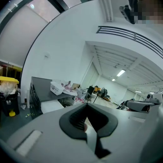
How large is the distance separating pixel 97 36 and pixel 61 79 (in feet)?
6.156

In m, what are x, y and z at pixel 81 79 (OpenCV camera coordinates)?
(0.007, -0.109, 2.512)

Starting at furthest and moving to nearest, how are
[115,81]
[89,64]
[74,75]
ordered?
[115,81]
[89,64]
[74,75]

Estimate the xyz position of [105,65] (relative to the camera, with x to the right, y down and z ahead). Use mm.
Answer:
(1650, -1142, 2983)

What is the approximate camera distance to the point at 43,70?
0.916 metres

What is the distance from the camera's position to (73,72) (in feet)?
5.756

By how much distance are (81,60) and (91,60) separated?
2.893 feet

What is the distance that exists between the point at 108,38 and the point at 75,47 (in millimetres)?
1084

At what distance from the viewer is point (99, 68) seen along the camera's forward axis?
4.102 m

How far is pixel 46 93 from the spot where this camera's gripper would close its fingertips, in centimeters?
47.7

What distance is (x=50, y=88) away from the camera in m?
0.492

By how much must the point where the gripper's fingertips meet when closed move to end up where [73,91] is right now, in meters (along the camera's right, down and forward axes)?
(-0.139, 0.105, 0.654)

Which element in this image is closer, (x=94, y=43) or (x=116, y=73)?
(x=94, y=43)

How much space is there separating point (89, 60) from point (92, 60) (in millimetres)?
251

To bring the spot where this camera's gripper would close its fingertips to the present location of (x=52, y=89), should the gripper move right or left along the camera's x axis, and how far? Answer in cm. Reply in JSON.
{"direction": "left", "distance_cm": 33.3}

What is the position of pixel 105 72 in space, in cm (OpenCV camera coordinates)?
(240.8, -87.3, 437.4)

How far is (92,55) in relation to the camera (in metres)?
2.251

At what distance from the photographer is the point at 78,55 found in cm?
152.5

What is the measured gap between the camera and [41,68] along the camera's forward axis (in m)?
0.868

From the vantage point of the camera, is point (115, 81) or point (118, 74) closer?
point (118, 74)

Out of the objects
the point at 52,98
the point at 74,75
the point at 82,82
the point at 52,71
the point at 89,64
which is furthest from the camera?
the point at 82,82

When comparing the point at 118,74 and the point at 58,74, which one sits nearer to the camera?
the point at 58,74

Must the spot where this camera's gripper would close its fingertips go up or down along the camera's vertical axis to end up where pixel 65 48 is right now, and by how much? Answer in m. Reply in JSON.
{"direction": "up", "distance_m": 0.888}

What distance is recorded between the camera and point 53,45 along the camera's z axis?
813 millimetres

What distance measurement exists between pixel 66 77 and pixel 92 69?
95.35 inches

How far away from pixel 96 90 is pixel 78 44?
16.497 ft

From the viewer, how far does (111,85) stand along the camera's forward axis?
15.972 feet
